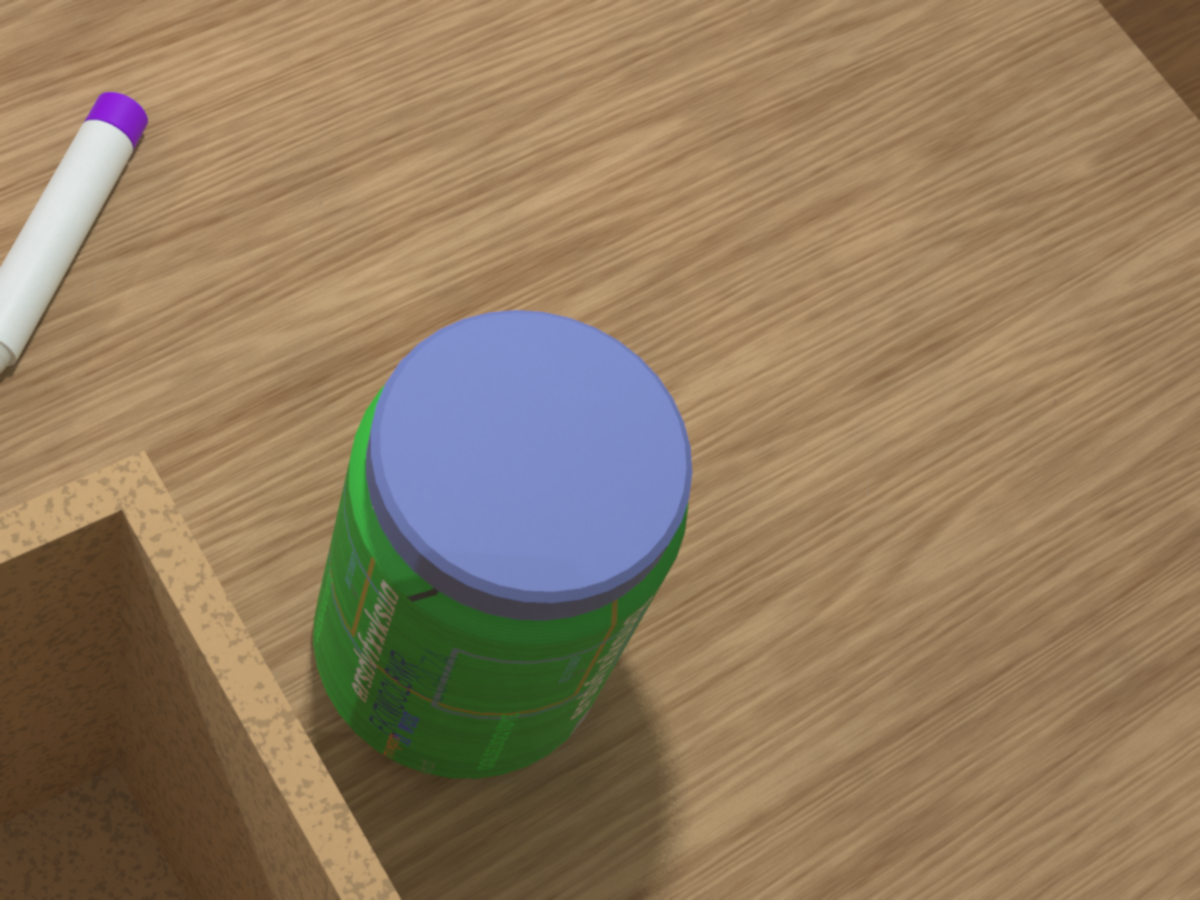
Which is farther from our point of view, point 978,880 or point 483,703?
point 978,880

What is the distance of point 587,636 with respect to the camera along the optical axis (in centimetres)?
52.7

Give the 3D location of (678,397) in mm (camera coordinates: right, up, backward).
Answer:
(25, 17, -689)

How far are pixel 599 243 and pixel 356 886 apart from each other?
32.5 centimetres

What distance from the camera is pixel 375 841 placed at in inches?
23.83

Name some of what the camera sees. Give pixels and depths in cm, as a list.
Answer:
- jar (498,541): 51.1 cm

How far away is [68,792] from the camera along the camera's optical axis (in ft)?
1.939

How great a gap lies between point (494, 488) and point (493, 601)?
2.7 cm

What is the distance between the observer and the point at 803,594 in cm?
66.6

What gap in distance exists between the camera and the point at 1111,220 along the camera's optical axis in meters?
0.756

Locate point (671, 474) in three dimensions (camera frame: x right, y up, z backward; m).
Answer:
(0.017, -0.006, -0.528)

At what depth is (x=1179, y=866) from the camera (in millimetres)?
651

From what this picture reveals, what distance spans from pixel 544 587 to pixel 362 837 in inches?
3.77

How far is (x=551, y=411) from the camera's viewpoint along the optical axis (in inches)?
20.85

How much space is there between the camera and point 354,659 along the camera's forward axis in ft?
1.890

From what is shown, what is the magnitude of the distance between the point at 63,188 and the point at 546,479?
0.220m

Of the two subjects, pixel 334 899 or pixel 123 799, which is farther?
pixel 123 799

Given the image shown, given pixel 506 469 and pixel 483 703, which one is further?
pixel 483 703
